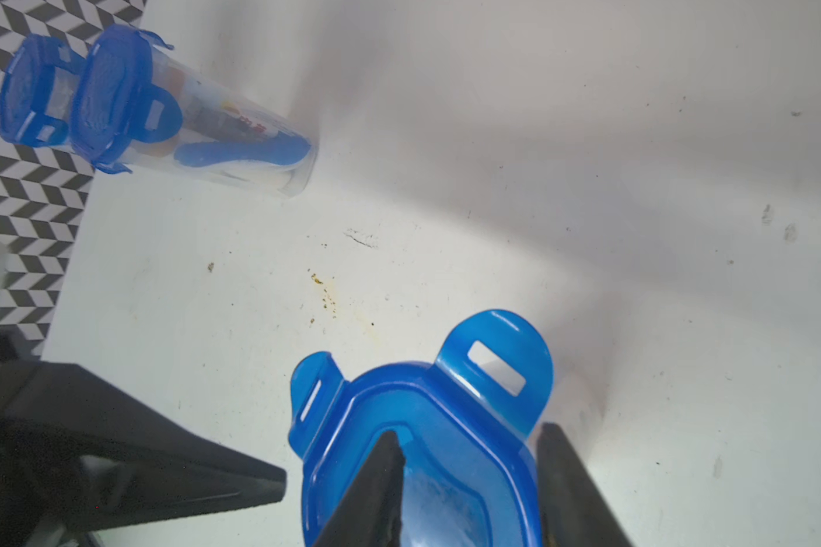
gripper tip distance to the lid located at [438, 437] ... 2 cm
